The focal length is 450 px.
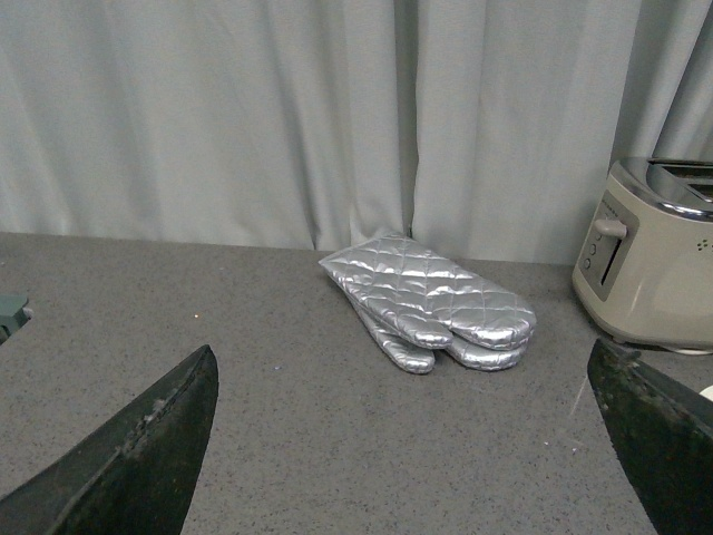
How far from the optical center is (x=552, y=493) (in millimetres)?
372

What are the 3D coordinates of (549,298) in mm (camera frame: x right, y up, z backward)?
(268, -33, -614)

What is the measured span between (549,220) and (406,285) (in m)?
0.247

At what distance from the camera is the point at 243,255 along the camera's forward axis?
68.5cm

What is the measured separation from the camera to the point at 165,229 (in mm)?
704

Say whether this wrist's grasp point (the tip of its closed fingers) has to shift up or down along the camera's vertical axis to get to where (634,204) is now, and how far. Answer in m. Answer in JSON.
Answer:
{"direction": "up", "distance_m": 0.094}

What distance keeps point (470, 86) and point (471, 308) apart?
0.883ft

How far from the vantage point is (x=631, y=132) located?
58.3 cm

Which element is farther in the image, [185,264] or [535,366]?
[185,264]

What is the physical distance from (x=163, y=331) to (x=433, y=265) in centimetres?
35.3

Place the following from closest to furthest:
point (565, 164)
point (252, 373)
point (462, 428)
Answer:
point (462, 428)
point (252, 373)
point (565, 164)

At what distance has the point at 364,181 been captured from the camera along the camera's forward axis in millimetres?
627

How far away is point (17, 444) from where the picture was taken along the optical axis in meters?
0.399

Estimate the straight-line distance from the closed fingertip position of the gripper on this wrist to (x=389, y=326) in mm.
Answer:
403

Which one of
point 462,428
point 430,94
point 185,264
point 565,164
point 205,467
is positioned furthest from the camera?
point 185,264

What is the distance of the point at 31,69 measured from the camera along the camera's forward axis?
1.898 feet

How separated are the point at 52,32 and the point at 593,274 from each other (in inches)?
29.26

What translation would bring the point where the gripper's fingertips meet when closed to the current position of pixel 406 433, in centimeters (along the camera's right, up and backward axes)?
(3.7, -13.2, -31.8)

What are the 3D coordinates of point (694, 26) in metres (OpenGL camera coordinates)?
(0.382, 0.280, -0.499)

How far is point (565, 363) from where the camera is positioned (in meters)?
0.506

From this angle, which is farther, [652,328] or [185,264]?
[185,264]

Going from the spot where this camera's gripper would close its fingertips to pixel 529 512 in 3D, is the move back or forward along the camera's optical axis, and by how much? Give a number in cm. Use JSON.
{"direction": "forward", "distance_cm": 25.6}

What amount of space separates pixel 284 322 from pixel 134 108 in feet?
1.187

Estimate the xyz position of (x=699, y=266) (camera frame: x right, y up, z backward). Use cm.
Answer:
(35.6, 0.8, -45.7)

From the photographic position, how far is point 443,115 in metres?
0.557

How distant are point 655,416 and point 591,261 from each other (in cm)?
54.2

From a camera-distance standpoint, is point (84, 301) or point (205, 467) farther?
point (84, 301)
